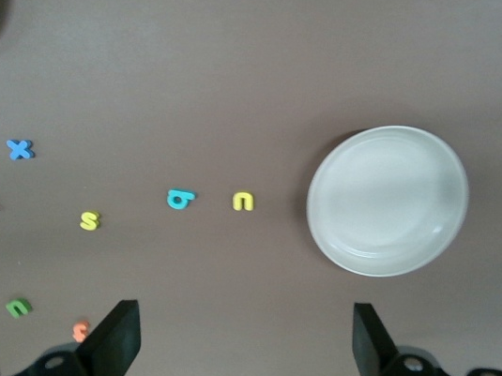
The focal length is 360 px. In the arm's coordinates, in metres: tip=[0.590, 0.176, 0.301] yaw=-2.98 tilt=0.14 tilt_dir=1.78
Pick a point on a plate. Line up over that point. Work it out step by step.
Plate: pixel (387, 200)
Where the gripper would land: (260, 166)
Gap right in the image ≈ 0.162 m
Gap up in the image ≈ -0.046 m
Image right, in the arm's axes = (cos(yaw), sin(yaw)) = (cos(-2.98), sin(-2.98)) = (-0.987, -0.161)
Image up, in the arm's axes = (-sin(yaw), cos(yaw)) = (0.161, -0.987)
Move = gap right · image right + gap up · image up = 0.162 · (-0.987, -0.161) + (-0.046) · (0.161, -0.987) = (-0.167, 0.019) m
Goal = tip + move = (0.590, 0.176) + (-0.167, 0.019) = (0.423, 0.195) m
Distance to move = √((-0.167)² + 0.019²) = 0.168 m
Lined up before the move (within 0.02 m)? 0.168 ≥ 0.02, so no
